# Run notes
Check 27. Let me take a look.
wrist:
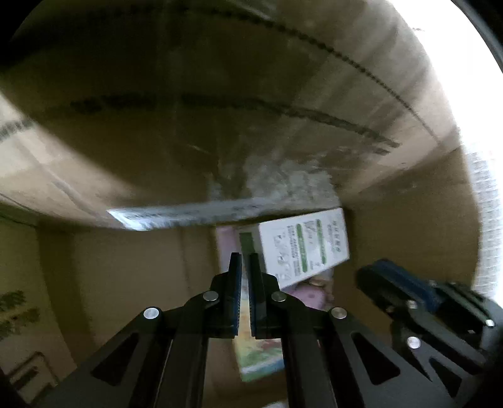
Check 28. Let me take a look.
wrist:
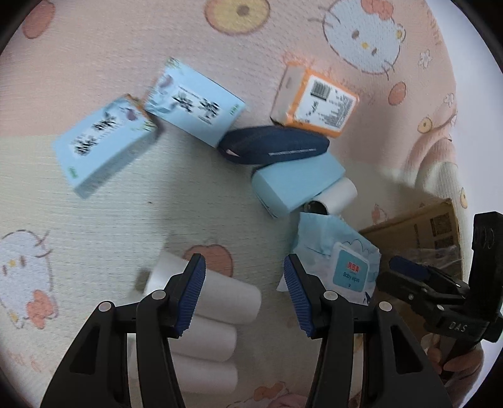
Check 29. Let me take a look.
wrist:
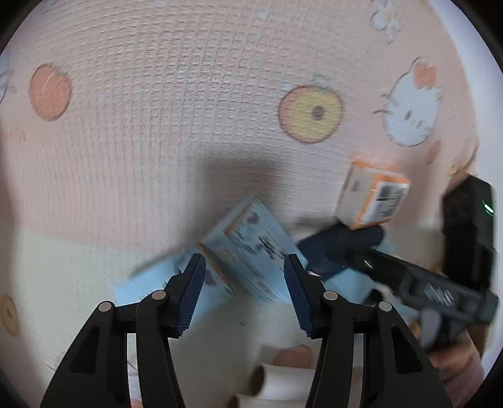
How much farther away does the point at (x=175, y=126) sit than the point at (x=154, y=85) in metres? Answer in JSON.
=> {"result_m": 0.031}
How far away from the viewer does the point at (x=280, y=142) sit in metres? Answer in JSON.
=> {"result_m": 0.186}
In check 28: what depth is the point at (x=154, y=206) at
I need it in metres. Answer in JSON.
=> {"result_m": 0.177}
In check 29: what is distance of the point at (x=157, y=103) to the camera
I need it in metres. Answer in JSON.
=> {"result_m": 0.140}
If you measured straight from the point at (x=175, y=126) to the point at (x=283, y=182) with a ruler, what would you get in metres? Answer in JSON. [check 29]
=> {"result_m": 0.129}
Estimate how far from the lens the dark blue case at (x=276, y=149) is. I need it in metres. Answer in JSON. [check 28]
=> {"result_m": 0.208}
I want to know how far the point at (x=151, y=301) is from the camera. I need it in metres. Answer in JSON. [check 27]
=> {"result_m": 0.152}
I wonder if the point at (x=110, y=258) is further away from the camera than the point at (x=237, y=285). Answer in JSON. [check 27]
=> {"result": true}
